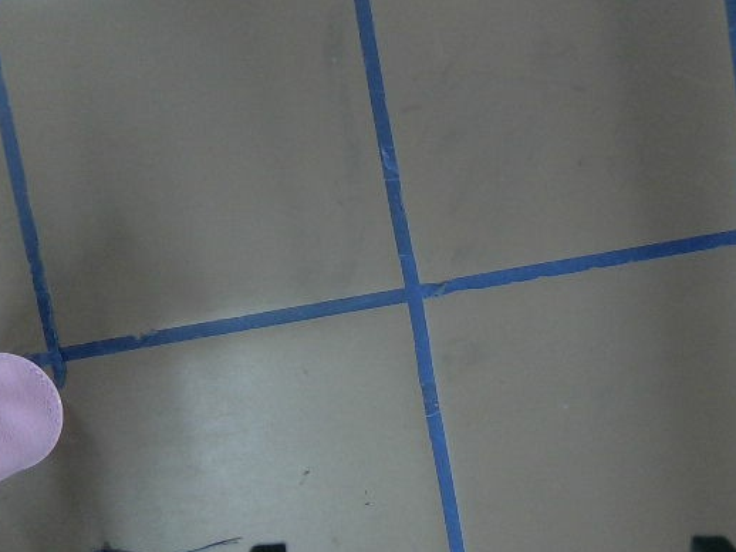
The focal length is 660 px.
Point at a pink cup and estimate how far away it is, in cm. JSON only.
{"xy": [22, 413], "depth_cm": 44.2}
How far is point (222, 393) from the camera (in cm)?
44.9
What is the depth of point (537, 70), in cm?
42.9
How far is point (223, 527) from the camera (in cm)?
46.0
